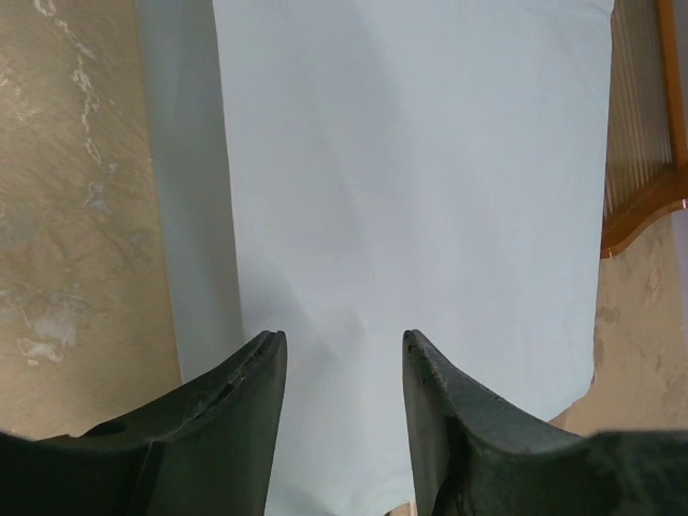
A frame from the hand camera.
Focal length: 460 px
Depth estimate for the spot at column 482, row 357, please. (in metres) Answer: 0.22 metres
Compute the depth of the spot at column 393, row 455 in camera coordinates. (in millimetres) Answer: 199 millimetres
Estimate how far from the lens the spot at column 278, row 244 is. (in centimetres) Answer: 16 centimetres
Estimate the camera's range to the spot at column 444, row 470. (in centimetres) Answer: 7 centimetres
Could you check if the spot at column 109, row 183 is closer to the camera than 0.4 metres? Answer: yes
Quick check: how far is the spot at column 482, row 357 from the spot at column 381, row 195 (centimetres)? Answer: 10 centimetres
